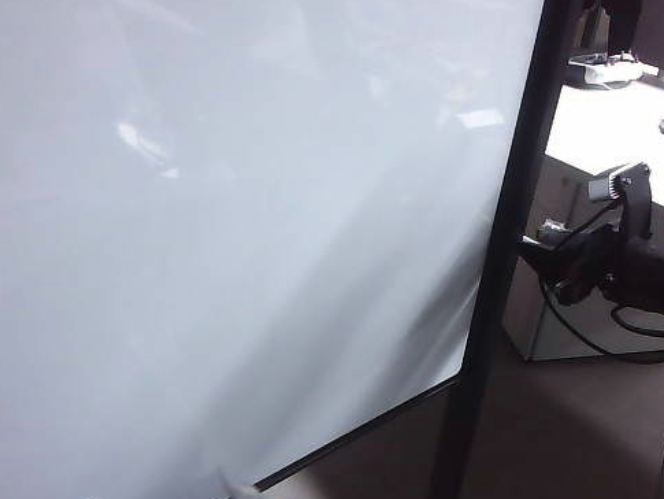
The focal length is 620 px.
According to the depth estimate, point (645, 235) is 588 mm from the camera.
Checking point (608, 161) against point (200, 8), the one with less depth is point (200, 8).
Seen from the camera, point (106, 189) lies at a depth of 376 mm.
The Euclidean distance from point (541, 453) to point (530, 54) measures 1235 mm.
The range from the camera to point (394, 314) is 616 mm.
